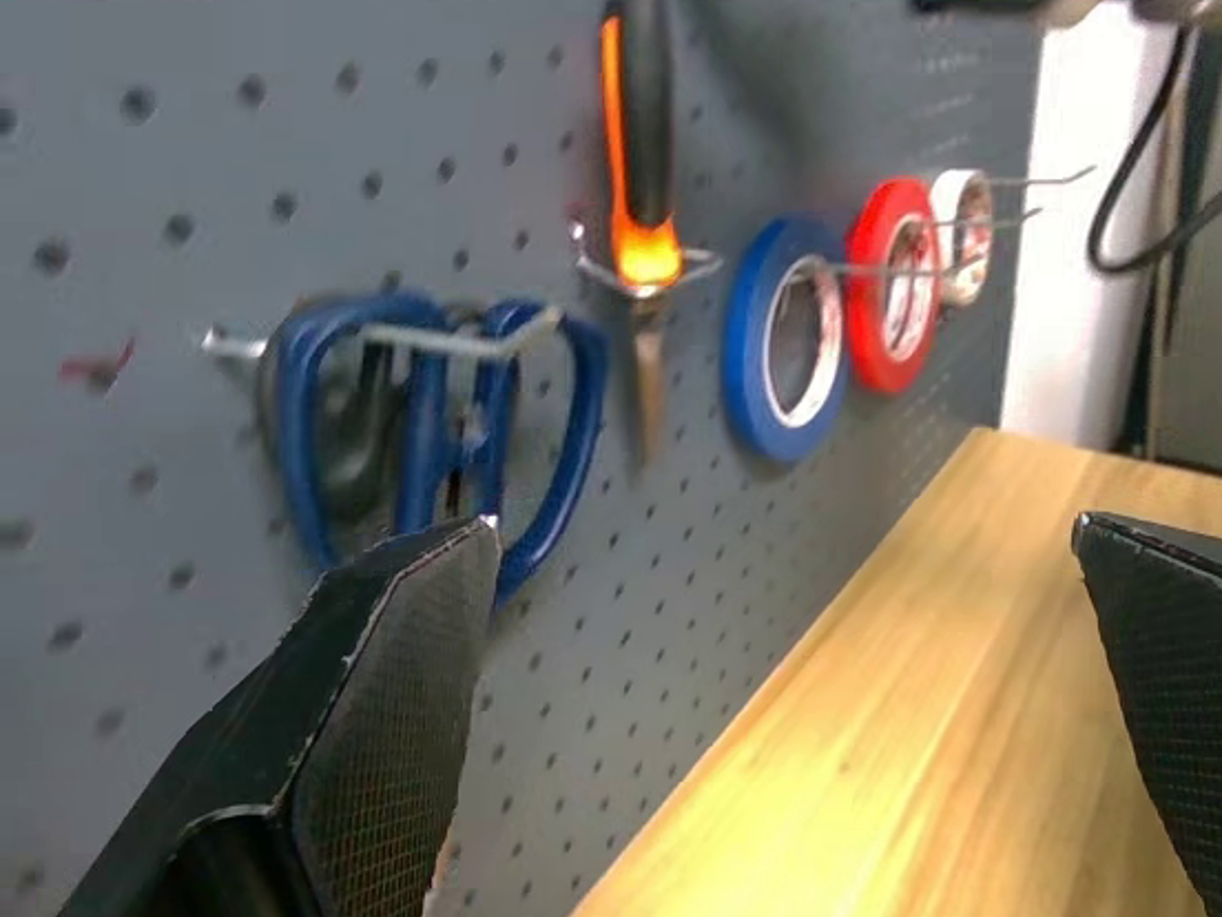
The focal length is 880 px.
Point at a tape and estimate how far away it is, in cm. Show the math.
Position in the image: (793, 251)
Edges: (784, 218), (784, 461)
Size in pixels = 461 - 218 = 243 px
Actual size ≈ 11.5 cm
Distance = focal length · actual size / size in pixels = 880 · 11.5 / 243 = 41.6 cm
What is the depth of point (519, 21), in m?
0.250
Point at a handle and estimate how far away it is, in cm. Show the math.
Position in the image: (636, 63)
Edges: (607, 124), (671, 120)
Size in pixels = √((671 - 607)² + (124 - 120)²) = 64 px
Actual size ≈ 2.0 cm
Distance = focal length · actual size / size in pixels = 880 · 2.0 / 64 = 27.5 cm
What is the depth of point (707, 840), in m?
0.395
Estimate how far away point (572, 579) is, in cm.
33.1
